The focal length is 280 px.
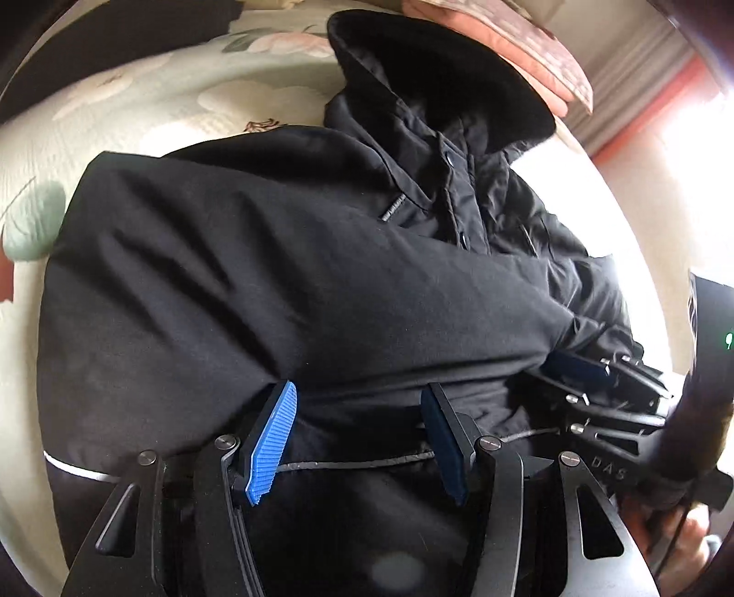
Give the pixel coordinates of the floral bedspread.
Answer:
[114, 115]

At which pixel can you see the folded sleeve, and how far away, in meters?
[344, 294], 0.114 meters

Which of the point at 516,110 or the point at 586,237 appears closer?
the point at 516,110

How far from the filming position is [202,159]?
0.12 meters

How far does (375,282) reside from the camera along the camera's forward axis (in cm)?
11.6

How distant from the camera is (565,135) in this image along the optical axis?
620 millimetres

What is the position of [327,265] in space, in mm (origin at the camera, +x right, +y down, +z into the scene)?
(-13, -19, 112)

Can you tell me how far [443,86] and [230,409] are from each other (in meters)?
0.38

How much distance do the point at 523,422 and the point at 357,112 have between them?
0.27 metres

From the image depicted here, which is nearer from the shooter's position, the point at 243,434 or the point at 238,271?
the point at 243,434

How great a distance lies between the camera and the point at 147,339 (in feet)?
0.29

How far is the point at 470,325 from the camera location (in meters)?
0.13

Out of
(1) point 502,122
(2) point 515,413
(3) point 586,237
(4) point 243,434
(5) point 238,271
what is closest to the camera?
(4) point 243,434

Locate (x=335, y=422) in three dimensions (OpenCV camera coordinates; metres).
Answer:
(-0.012, 0.048, 0.120)

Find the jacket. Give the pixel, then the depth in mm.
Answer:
(275,285), 110 mm

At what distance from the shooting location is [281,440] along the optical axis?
3.57 inches

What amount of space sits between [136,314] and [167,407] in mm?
39

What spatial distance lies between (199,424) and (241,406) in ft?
0.06

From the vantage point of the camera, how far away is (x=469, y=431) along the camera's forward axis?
81 millimetres

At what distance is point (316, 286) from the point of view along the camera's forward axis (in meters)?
0.11
